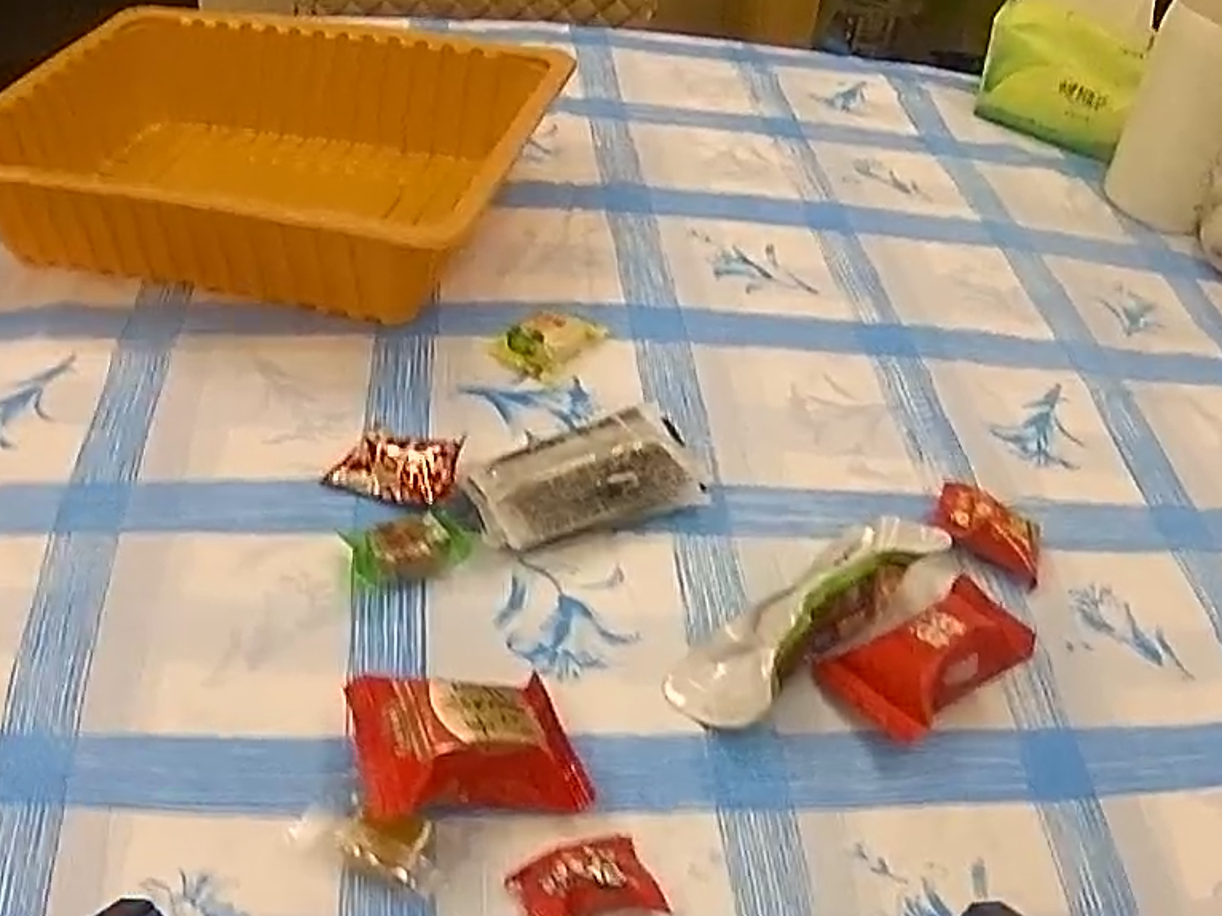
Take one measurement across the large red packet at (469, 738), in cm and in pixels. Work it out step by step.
Physical span ~ 3.5 cm
Edges: (467, 684), (472, 806)
Span in pixels = sqrt((472 - 467)**2 + (806 - 684)**2) = 122 px
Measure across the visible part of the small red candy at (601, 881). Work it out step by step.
Physical span ~ 3.8 cm
Edges: (518, 902), (650, 870)
Span in pixels = sqrt((650 - 518)**2 + (902 - 870)**2) = 136 px
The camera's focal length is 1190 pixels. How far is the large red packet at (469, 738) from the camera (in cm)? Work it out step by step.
Distance = focal length * physical span / span in pixels = 1190 * 3.5 / 122 = 34.1 cm
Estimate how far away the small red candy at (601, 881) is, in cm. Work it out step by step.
Distance = focal length * physical span / span in pixels = 1190 * 3.8 / 136 = 33.2 cm
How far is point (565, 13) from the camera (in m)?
1.29
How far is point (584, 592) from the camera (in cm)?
41.1
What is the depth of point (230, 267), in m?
0.49
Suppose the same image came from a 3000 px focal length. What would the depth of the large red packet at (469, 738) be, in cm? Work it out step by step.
Distance = focal length * physical span / span in pixels = 3000 * 3.5 / 122 = 86.1 cm
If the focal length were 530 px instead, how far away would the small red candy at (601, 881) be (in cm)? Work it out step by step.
Distance = focal length * physical span / span in pixels = 530 * 3.8 / 136 = 14.8 cm
